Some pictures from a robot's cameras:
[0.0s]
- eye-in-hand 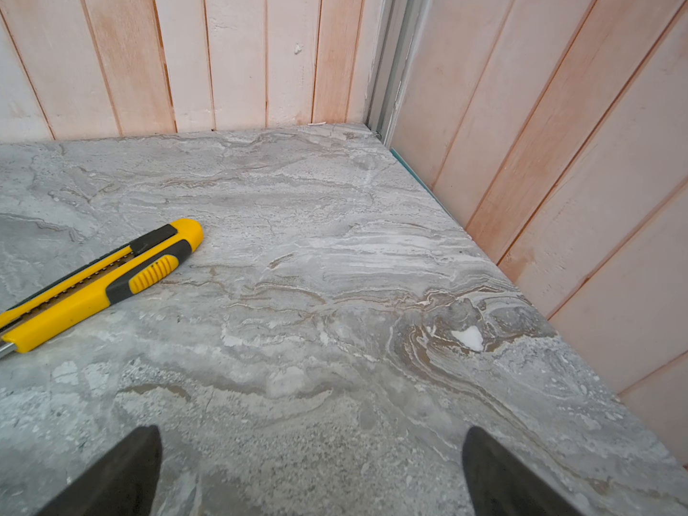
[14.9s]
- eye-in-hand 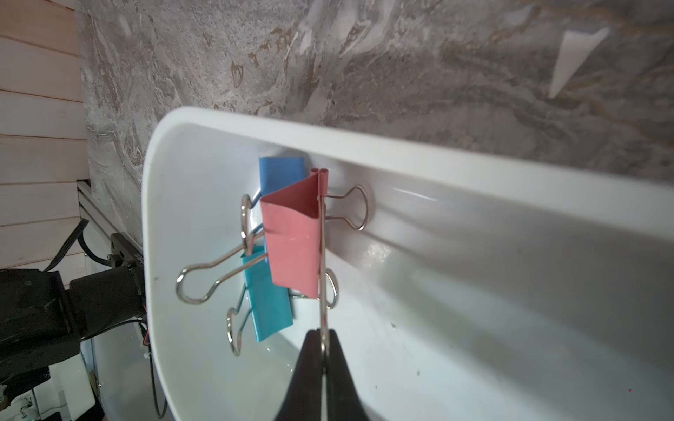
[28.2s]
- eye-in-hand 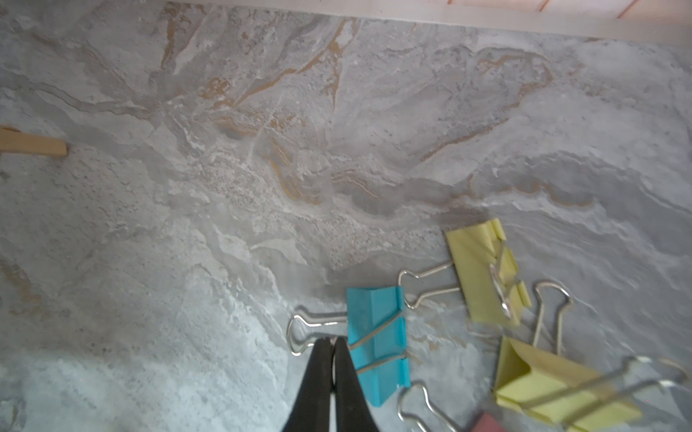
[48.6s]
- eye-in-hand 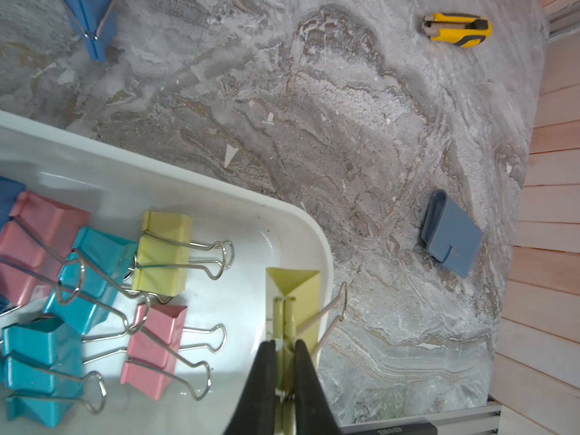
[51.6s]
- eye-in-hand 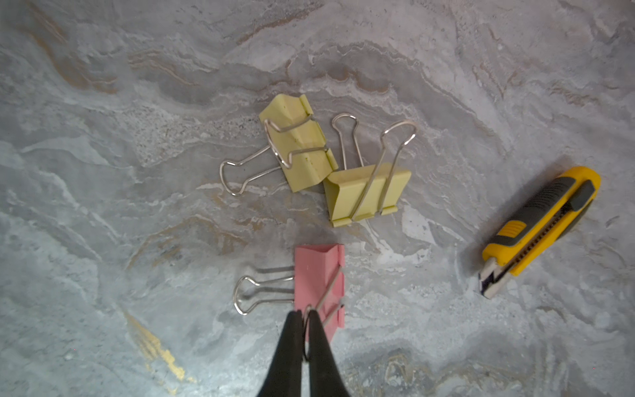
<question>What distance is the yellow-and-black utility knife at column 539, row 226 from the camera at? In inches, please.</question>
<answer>7.0</answer>
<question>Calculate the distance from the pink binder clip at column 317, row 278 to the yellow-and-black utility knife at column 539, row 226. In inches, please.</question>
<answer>7.4</answer>
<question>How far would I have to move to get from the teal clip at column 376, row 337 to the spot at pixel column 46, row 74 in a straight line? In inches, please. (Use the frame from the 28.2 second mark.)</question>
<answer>12.2</answer>
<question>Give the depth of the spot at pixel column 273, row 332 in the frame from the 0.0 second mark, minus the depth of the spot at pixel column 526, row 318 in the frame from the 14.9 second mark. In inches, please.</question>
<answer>4.8</answer>
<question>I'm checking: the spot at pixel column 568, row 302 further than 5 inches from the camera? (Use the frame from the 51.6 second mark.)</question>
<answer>Yep.</answer>
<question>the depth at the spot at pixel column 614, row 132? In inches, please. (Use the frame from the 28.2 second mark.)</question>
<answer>6.5</answer>
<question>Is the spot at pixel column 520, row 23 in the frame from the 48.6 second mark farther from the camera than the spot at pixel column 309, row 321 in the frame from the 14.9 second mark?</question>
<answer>Yep.</answer>
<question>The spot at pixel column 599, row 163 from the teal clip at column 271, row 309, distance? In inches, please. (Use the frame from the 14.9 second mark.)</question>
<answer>6.4</answer>
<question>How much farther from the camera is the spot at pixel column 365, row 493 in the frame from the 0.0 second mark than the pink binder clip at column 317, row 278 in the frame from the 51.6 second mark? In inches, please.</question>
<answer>1.0</answer>
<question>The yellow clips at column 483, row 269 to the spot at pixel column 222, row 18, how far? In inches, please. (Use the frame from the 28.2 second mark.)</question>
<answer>10.1</answer>
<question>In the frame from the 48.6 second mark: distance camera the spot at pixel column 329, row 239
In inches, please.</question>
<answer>10.1</answer>
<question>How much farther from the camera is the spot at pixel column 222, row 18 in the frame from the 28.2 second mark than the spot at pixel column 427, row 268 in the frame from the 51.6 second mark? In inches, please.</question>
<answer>1.0</answer>
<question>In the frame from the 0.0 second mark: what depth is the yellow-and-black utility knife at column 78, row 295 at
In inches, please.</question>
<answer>7.0</answer>
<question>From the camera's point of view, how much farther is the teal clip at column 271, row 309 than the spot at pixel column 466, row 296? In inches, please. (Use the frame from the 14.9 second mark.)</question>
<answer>2.0</answer>
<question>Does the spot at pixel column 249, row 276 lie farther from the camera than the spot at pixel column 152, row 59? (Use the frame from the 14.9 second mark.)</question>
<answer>Nope.</answer>
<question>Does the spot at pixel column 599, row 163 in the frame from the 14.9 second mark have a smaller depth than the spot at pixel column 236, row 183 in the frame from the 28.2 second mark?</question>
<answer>Yep.</answer>
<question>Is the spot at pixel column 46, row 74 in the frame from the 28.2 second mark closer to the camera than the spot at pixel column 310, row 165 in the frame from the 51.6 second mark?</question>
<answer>Nope.</answer>
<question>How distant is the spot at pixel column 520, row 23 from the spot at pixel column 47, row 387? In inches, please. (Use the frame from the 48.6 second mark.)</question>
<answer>29.9</answer>
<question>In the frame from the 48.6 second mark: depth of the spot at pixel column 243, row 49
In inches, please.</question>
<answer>8.0</answer>
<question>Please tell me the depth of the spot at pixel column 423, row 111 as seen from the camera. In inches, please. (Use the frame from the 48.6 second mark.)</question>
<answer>12.7</answer>
